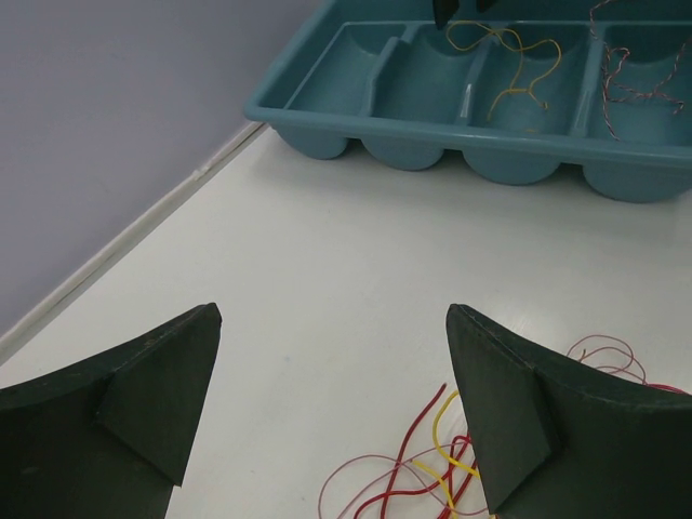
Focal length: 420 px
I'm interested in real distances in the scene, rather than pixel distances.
The Euclidean distance from point (171, 387) to point (110, 49) measures 50 centimetres.
Point (132, 279) is at a depth of 52 centimetres.
In the comparison between point (285, 353) and point (190, 189), the closer to the camera is point (285, 353).
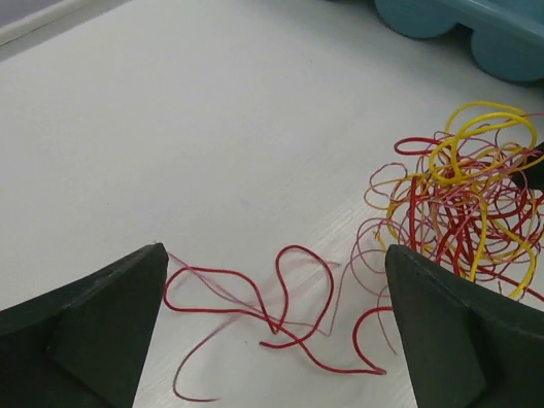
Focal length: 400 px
The Euclidean distance from point (120, 9) to point (438, 285) measures 49 centimetres.
Point (23, 337) is at a depth of 7 centimetres.
In the comparison between point (205, 25) and point (438, 285), the closer to the camera is point (438, 285).
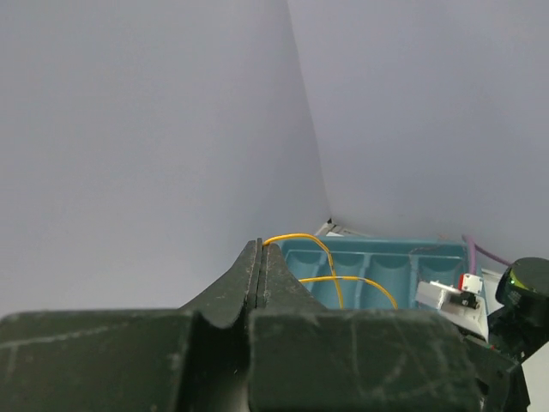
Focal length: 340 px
The Euclidean distance from point (527, 64) to point (517, 265) measures 44 centimetres.
Point (186, 367) is at a depth of 4 centimetres.
In the comparison between point (517, 265) and point (527, 64), the closer to the camera is point (517, 265).
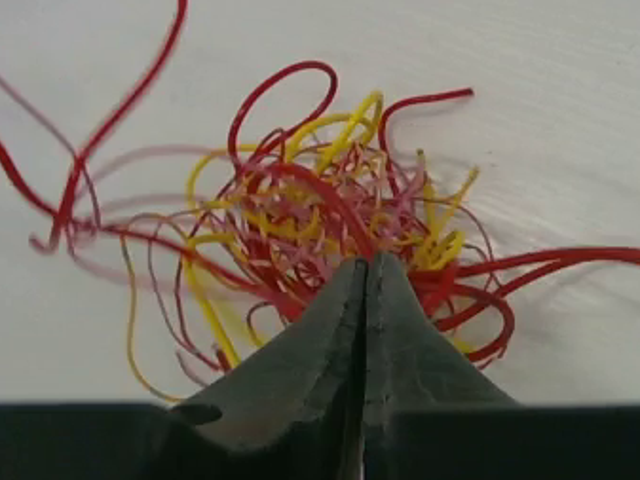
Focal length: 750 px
The Euclidean distance from point (139, 213) to point (207, 203) measures 4 centimetres.
Point (356, 222) is at a depth of 27 centimetres.
In the comparison between point (278, 310) and point (139, 213), the closer to the camera is point (278, 310).
